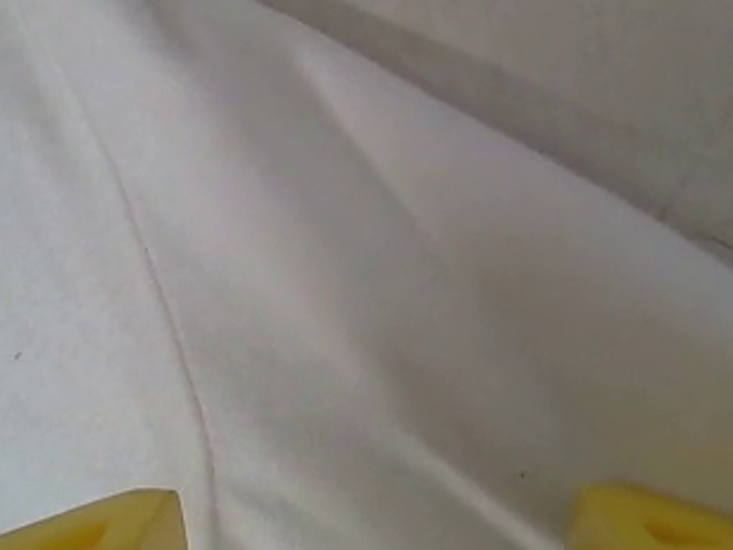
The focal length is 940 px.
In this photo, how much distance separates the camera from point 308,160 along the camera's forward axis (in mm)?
114

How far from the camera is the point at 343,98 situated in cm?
10.9

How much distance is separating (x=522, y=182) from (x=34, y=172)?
90 millimetres

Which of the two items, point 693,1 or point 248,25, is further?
point 248,25

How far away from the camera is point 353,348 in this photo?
11.3 centimetres

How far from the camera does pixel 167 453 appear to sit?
0.138 m

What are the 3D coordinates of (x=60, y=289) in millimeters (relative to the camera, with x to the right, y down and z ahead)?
(-49, 2, 151)

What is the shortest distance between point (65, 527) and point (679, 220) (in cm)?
6.2

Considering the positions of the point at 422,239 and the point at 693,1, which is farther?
the point at 422,239

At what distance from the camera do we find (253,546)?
0.422ft

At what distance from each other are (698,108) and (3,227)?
120mm

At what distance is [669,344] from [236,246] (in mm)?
59

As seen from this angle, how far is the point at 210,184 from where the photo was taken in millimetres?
126

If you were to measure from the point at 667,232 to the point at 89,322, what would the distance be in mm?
93

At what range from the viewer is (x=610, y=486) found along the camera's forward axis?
0.090 metres

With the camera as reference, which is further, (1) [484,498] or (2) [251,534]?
(2) [251,534]

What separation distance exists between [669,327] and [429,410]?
0.030 m

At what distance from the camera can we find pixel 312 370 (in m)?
0.118

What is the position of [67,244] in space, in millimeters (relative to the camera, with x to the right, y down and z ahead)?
(-47, -5, 148)

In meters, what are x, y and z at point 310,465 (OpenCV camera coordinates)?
(-0.007, 0.024, 0.120)

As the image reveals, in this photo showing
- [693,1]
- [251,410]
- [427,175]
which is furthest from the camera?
[251,410]

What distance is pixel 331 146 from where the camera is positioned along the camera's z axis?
112 mm

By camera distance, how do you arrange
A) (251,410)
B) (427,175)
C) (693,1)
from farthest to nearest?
(251,410), (427,175), (693,1)
